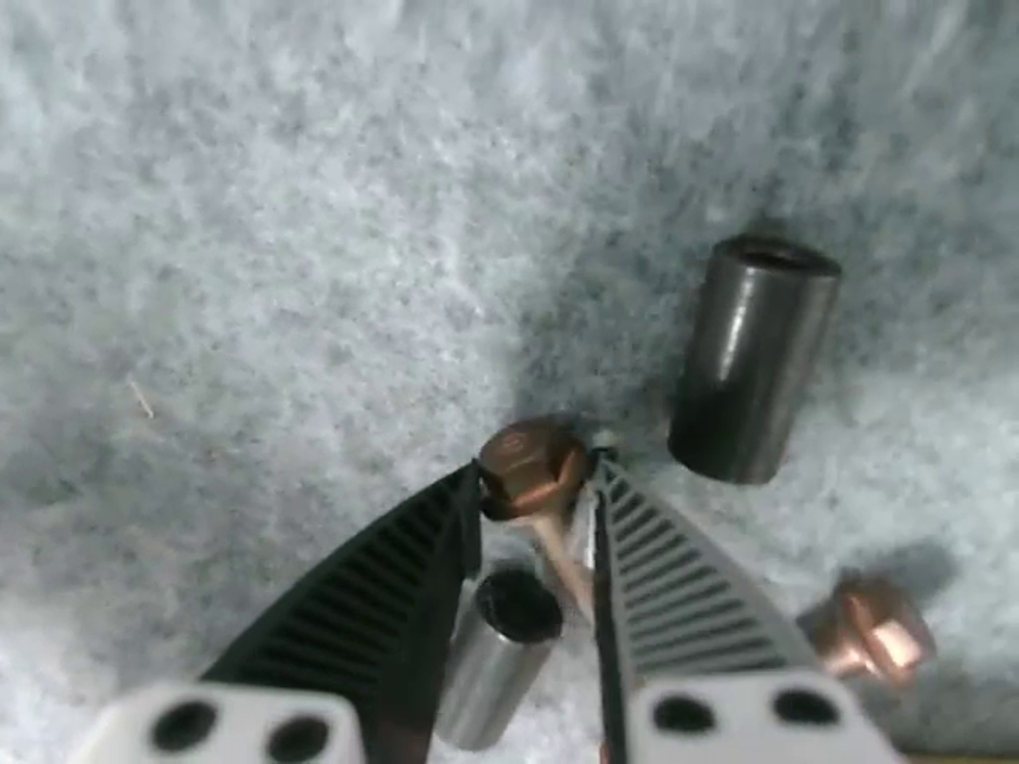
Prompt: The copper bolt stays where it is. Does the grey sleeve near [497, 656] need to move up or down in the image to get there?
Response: up

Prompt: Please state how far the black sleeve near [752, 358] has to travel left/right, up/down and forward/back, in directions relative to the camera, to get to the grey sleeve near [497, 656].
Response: 37 millimetres to the left, 54 millimetres down, 29 millimetres forward

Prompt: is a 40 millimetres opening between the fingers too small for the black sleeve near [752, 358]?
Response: no

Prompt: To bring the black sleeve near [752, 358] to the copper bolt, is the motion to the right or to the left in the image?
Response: left

